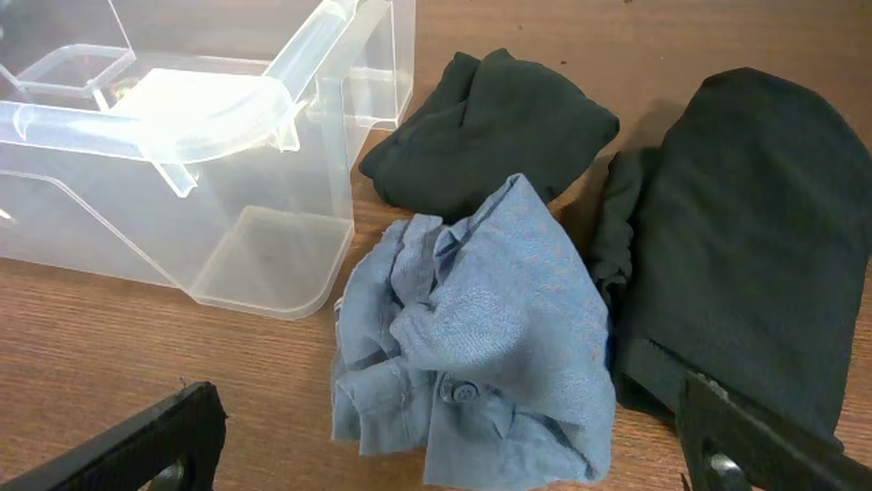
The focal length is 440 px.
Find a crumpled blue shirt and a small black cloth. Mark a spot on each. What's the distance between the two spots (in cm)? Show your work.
Crumpled blue shirt: pixel (470, 328), depth: about 16.2 cm
Small black cloth: pixel (491, 124), depth: about 26.7 cm
Offset across the image: about 10.5 cm
Depth offset = 26.7 - 16.2 = 10.5 cm
Straight-line distance = sqrt(offset across the image^2 + depth offset^2) = sqrt(10.5^2 + 10.5^2) = 14.8 cm
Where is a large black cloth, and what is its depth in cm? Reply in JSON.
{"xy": [750, 232], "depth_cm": 22.0}
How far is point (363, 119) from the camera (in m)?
0.32
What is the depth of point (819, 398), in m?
0.18
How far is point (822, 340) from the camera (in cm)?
19.4
